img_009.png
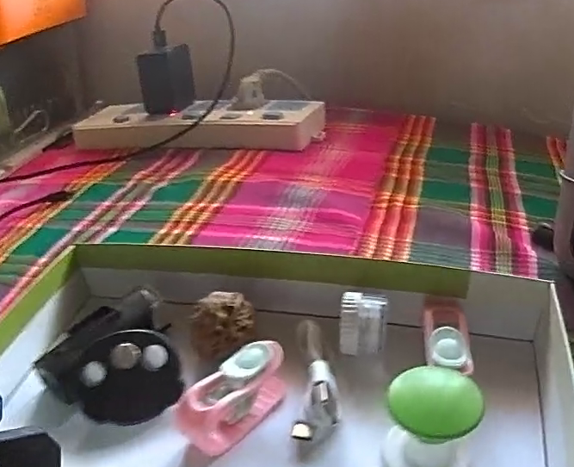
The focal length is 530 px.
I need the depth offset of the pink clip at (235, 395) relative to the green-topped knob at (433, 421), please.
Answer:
about 2.9 cm
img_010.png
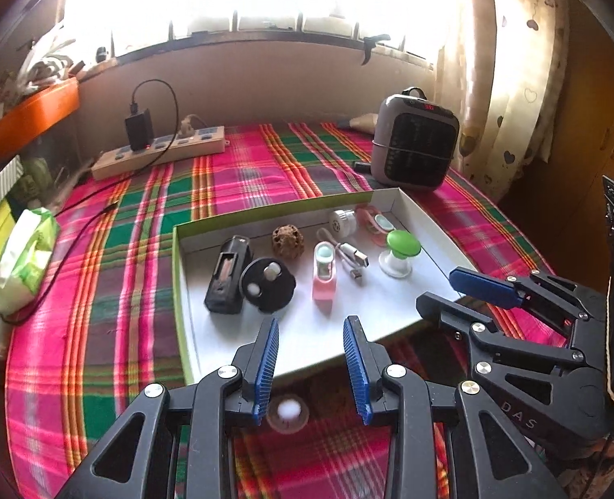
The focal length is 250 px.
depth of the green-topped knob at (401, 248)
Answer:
about 20.6 cm
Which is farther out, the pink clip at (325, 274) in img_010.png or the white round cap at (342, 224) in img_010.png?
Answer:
the white round cap
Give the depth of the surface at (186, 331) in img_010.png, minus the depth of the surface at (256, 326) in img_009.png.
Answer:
-10.1 cm
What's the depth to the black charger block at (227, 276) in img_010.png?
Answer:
about 18.1 cm
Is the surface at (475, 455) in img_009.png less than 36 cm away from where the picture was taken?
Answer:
yes
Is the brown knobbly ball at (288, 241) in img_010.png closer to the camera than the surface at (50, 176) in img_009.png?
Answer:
yes
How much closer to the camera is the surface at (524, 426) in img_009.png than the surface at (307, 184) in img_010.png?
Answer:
13.8 cm
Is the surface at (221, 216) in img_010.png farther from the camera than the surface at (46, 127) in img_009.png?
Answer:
no
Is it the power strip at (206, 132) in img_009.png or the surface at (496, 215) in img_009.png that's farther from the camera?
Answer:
the power strip at (206, 132) in img_009.png
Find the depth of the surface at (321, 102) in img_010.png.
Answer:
about 51.8 cm
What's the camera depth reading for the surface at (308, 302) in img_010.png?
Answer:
about 19.6 cm
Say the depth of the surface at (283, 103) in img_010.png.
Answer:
about 49.5 cm
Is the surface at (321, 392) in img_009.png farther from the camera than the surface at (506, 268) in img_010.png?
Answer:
no
